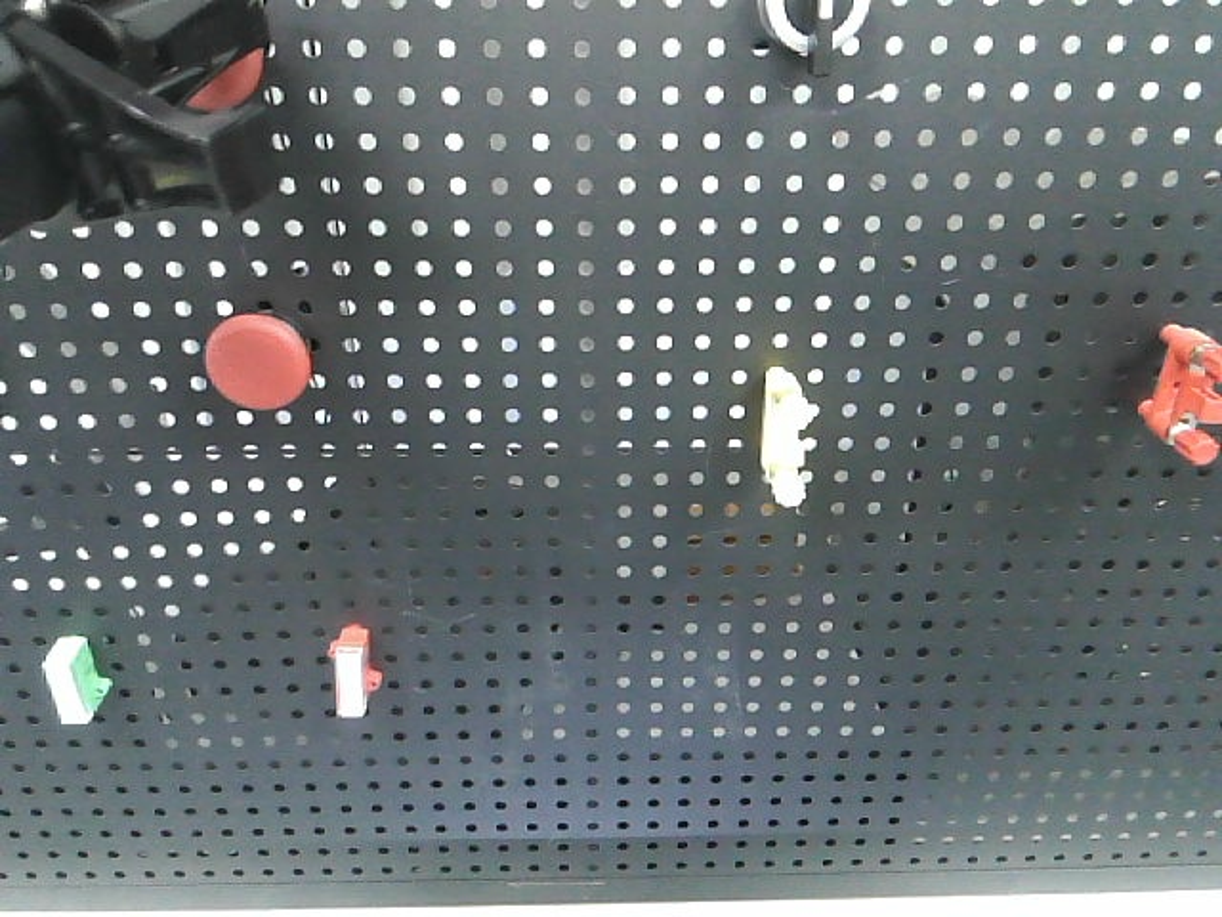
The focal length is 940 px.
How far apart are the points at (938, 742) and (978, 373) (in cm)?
19.6
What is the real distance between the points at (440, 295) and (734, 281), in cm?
11.6
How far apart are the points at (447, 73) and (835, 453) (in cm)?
21.7
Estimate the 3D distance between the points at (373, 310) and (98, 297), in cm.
10.7
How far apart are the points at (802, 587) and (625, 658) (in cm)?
9.1
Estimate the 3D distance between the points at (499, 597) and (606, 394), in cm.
11.1
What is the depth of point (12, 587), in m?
0.424
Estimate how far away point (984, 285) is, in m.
0.376
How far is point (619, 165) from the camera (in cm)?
35.0
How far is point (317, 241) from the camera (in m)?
0.363
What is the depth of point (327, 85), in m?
0.340
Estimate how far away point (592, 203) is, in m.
0.357
